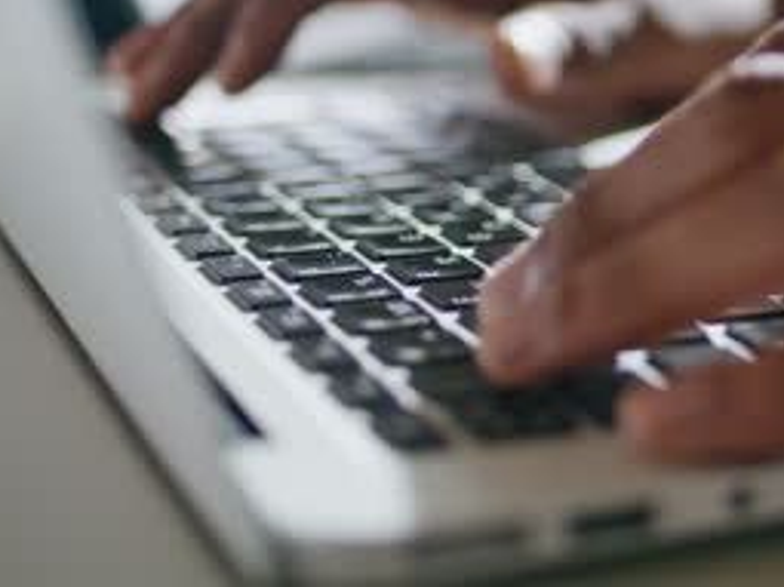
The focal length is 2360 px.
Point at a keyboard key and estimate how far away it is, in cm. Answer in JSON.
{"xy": [511, 419], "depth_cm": 42.7}
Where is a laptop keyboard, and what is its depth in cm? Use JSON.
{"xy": [416, 278], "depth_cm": 50.2}
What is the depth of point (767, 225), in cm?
42.6
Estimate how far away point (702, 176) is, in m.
0.443
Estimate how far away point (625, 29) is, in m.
0.714
